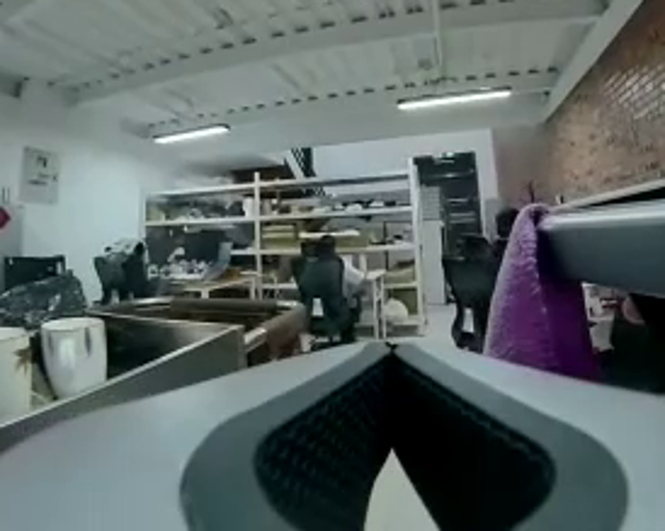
For this image, determine the depth of point 396,360. Measure in m. Format: JSON
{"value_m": 0.106}
At what distance from the camera does point 552,408 appear, in m? Format: JSON
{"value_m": 0.071}
Would you say point 309,466 or point 593,427 is farther from the camera? Format: JSON
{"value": "point 309,466"}
